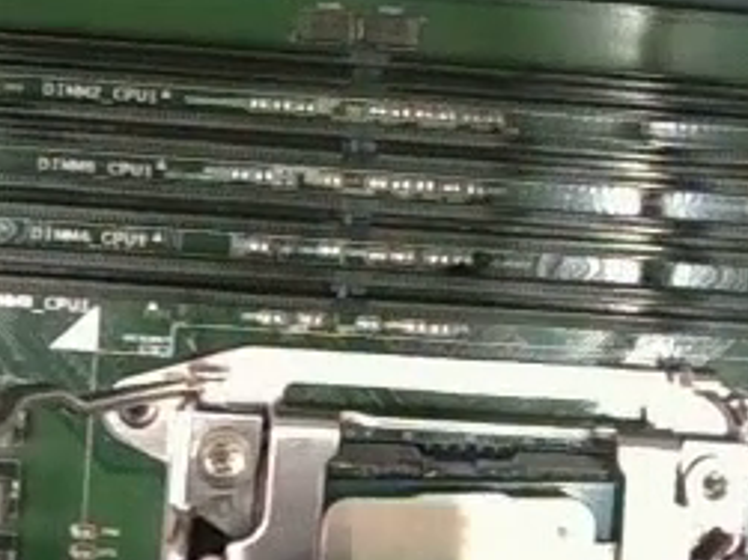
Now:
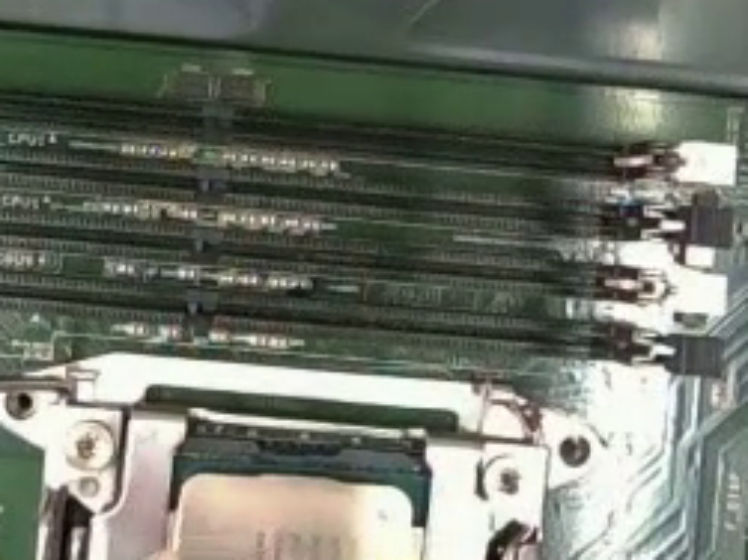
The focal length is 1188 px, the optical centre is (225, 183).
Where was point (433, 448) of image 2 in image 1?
[625, 448]
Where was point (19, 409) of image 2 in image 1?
[135, 416]
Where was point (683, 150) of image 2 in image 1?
out of view
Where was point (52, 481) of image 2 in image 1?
[179, 500]
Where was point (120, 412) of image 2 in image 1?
[258, 418]
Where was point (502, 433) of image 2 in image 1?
[702, 429]
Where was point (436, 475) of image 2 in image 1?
[629, 480]
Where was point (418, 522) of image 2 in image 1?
[606, 536]
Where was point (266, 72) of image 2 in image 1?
[419, 10]
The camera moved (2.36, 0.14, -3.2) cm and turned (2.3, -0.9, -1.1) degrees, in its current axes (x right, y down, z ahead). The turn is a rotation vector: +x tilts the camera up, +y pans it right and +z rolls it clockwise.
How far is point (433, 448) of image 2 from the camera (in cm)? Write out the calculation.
Same point in image 1: (625, 448)
Lens distortion: small
Corrected for the turn = (625, 448) rotated by (-2.3, 0.9, 1.1) degrees = (644, 508)
Parallax in x = 644 − 433 = 211 px
Pixels from centre = 644 − 225 = 419 px
Depth = (focal length × move right − pixels from centre × move ahead) / parallax = (1188 × 2.36 − 419 × (-3.2)) / 211 = (2803.68 − (-1340.8)) / 211 = 4144.48 / 211 = 19.6 cm
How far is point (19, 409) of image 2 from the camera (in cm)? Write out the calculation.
Same point in image 1: (135, 416)
Lens distortion: small
Corrected for the turn = (135, 416) rotated by (-2.3, 0.9, 1.1) degrees = (148, 464)
Parallax in x = 148 − 19 = 129 px
Pixels from centre = 148 − 225 = -77 px
Depth = (focal length × move right − pixels from centre × move ahead) / parallax = (1188 × 2.36 − (-77) × (-3.2)) / 129 = (2803.68 − 246.4) / 129 = 2557.28 / 129 = 19.8 cm
